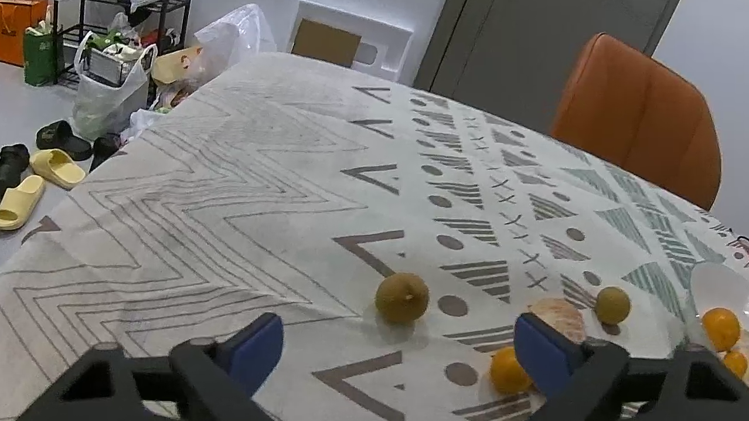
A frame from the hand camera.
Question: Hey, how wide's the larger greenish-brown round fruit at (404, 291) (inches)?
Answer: 1.1 in

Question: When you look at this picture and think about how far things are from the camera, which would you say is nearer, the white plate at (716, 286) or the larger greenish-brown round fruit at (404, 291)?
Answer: the larger greenish-brown round fruit

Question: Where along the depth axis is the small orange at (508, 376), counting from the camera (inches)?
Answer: 8.0 in

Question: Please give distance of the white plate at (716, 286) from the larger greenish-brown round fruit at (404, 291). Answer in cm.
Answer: 31.8 cm

